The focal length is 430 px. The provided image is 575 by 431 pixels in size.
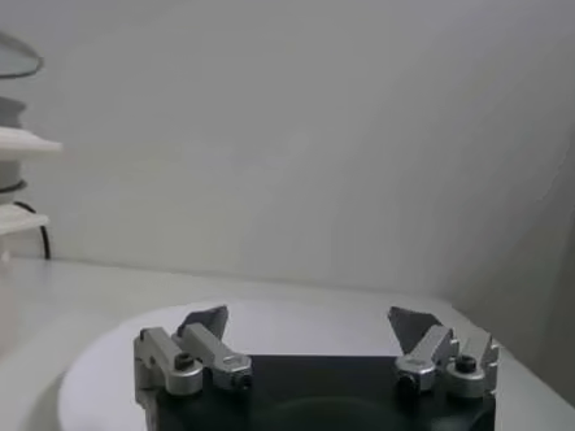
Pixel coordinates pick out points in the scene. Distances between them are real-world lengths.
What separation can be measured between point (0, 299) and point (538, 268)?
72.9 centimetres

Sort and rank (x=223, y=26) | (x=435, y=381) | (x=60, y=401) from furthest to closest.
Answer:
1. (x=223, y=26)
2. (x=60, y=401)
3. (x=435, y=381)

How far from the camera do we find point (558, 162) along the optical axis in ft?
2.160

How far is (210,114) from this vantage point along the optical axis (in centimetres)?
62.9

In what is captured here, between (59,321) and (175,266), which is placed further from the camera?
(175,266)

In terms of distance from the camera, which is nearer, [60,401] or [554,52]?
[60,401]

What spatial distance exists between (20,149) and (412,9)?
0.545 metres

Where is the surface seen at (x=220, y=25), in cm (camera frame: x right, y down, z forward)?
(-9.7, -27.3, 61.0)

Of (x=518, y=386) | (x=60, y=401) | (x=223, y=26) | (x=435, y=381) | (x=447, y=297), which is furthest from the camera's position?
(x=447, y=297)

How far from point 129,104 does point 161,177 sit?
0.379ft

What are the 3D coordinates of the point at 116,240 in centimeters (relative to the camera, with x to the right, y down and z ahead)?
(-26.3, 3.9, 65.1)

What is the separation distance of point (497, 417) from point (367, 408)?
298mm

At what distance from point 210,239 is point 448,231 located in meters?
0.373

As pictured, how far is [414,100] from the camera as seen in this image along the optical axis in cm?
63.3

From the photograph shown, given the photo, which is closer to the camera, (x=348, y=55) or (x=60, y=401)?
(x=60, y=401)

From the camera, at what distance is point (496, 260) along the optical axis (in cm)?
68.1

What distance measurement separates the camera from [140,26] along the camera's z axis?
61.0 centimetres

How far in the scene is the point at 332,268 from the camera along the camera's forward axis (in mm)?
672

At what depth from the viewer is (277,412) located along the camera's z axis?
0.133 m

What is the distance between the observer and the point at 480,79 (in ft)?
2.072

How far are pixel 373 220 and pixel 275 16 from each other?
33.3 cm

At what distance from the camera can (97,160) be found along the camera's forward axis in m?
0.633

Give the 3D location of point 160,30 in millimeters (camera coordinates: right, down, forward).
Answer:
(-184, -266, 611)
